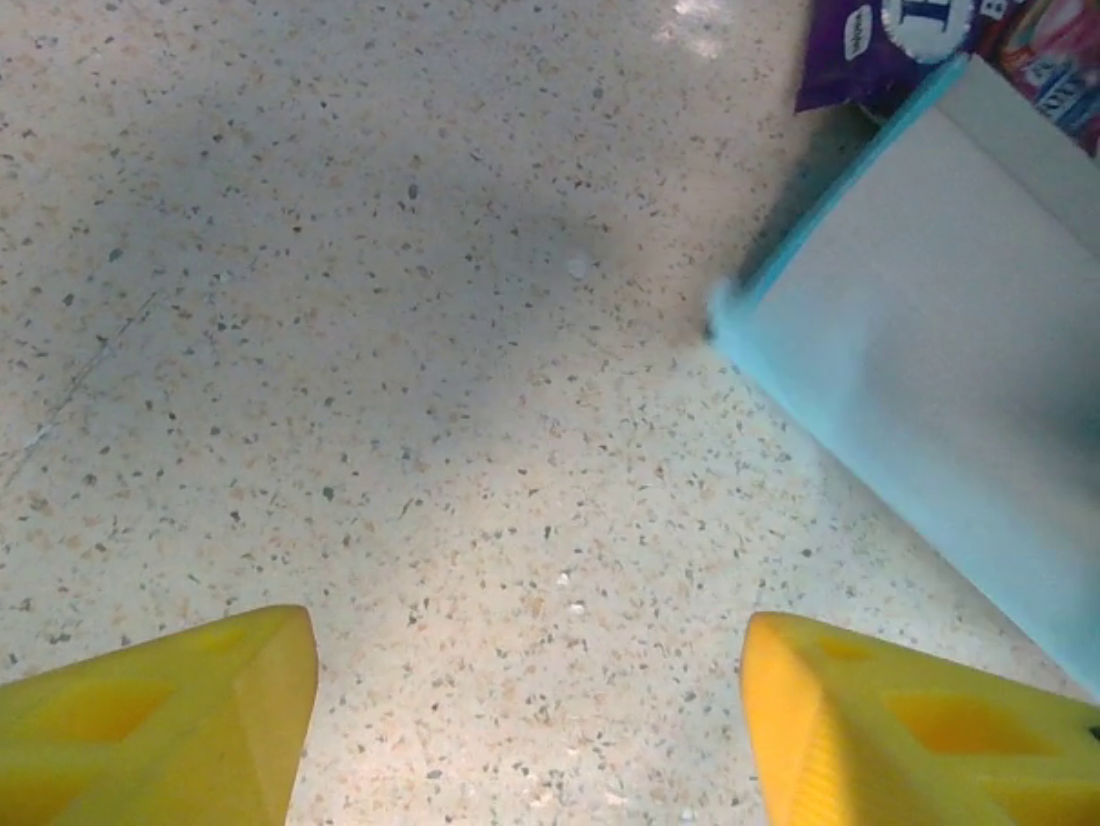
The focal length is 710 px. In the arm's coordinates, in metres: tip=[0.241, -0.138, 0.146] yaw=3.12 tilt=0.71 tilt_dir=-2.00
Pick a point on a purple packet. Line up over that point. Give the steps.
Purple packet: at (910, 8)
Spot straight below the gripper: (389, 568)
Offset right in the picture ≈ 0.186 m
Offset up in the picture ≈ 0.209 m
Picture right, in the arm's axes = (cos(yaw), sin(yaw)) = (cos(3.12), sin(3.12)) = (-1.000, 0.022)
Picture up, in the arm's axes = (-sin(yaw), cos(yaw)) = (-0.022, -1.000)
Move = offset right × picture right + offset up × picture up = 0.186 × (-1.000, 0.022) + 0.209 × (-0.022, -1.000) = (-0.191, -0.205) m
Goal = tip + move = (0.241, -0.138) + (-0.191, -0.205) = (0.050, -0.343) m
Distance to move = √((-0.191)² + (-0.205)²) = 0.280 m
Lined up before moving (within 0.02 m)? 0.280 ≥ 0.02, so no
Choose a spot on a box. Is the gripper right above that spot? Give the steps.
Box: at (955, 372)
Spot straight below the gripper: (389, 568)
Offset right in the picture ≈ 0.208 m
Offset up in the picture ≈ 0.070 m
Picture right, in the arm's axes = (cos(yaw), sin(yaw)) = (cos(3.12), sin(3.12)) = (-1.000, 0.022)
Picture up, in the arm's axes = (-sin(yaw), cos(yaw)) = (-0.022, -1.000)
Move = offset right × picture right + offset up × picture up = 0.208 × (-1.000, 0.022) + 0.070 × (-0.022, -1.000) = (-0.210, -0.065) m
Goal = tip + move = (0.241, -0.138) + (-0.210, -0.065) = (0.031, -0.203) m
Distance to move = √((-0.210)² + (-0.065)²) = 0.220 m
Lined up (within 0.02 m)? 0.220 ≥ 0.02, so no
